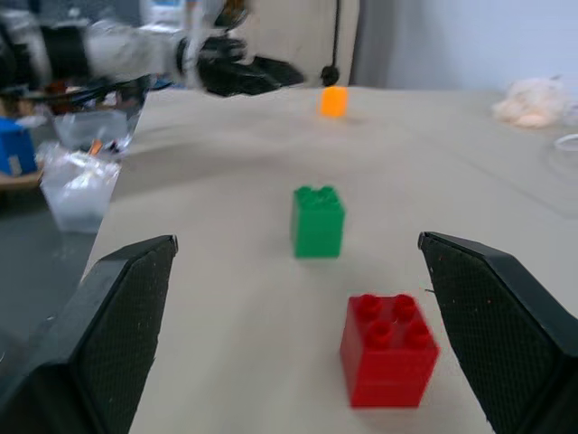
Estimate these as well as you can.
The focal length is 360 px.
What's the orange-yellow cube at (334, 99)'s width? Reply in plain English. Side to side, the width of the orange-yellow cube at (334, 99) is about 42mm.
